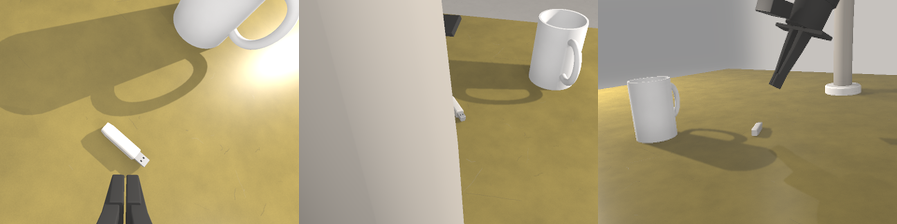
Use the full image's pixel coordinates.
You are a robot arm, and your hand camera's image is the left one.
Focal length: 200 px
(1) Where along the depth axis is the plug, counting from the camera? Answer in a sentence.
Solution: In camera coordinates, the plug has a depth of 17.6 centimeters.
